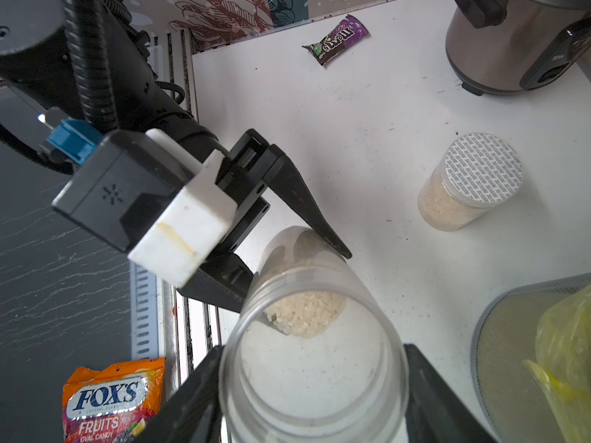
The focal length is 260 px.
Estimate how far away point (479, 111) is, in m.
0.45
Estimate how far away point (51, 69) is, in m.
0.11
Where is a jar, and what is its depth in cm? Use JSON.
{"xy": [477, 177], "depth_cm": 28.9}
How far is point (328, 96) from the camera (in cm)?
48.6
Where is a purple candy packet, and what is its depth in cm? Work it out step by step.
Location: (350, 30)
Edge pixels: (313, 55), (360, 23)
Apparent span = √((360 − 313)² + (55 − 23)²) = 57 px
True span ≈ 11.8 cm
Distance from the camera = focal length × true span ÷ apparent span = 260 × 11.8 ÷ 57 = 53.8 cm
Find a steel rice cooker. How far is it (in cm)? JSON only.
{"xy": [520, 31], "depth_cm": 34.3}
